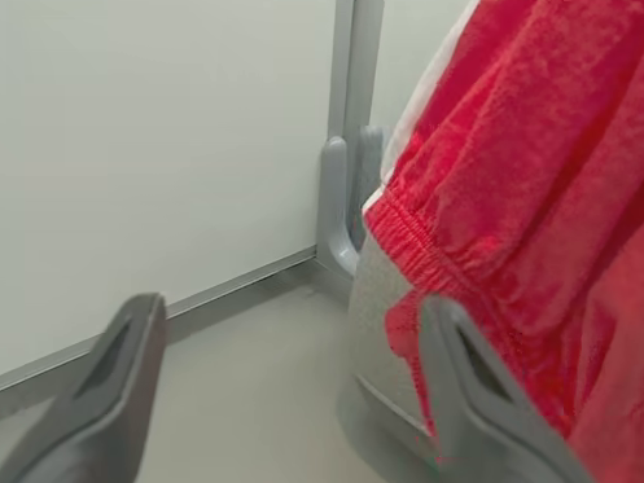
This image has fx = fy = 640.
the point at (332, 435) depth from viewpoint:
71 centimetres.
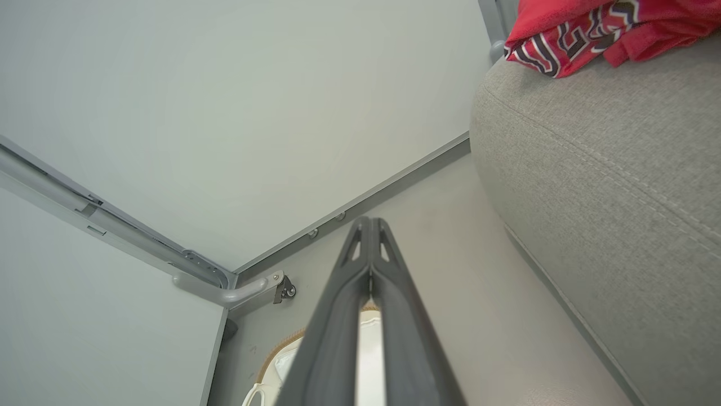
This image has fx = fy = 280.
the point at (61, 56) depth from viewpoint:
47 centimetres.
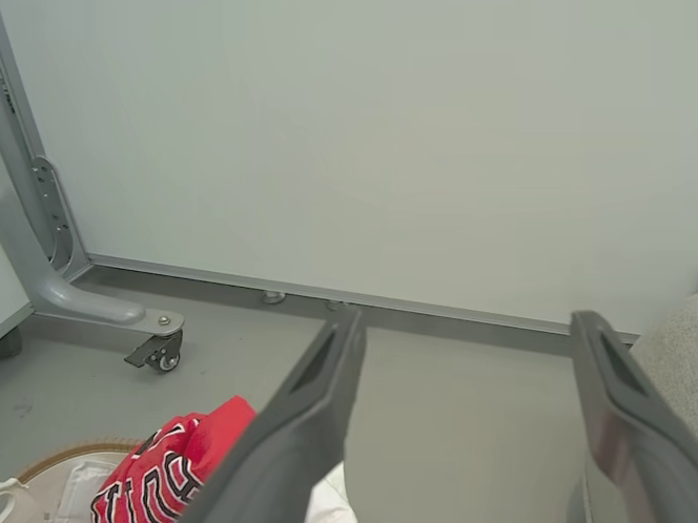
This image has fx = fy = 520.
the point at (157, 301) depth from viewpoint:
94 centimetres.
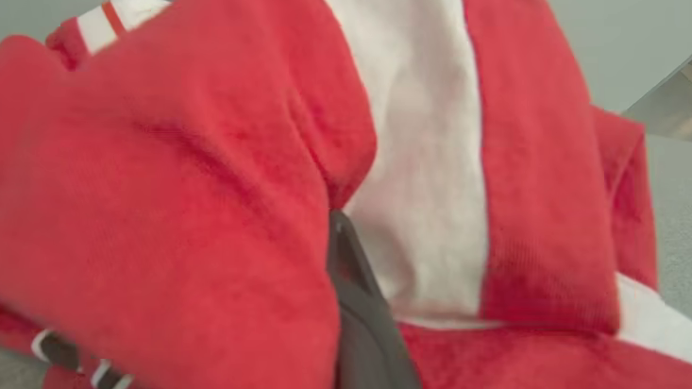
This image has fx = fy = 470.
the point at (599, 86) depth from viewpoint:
90 centimetres.
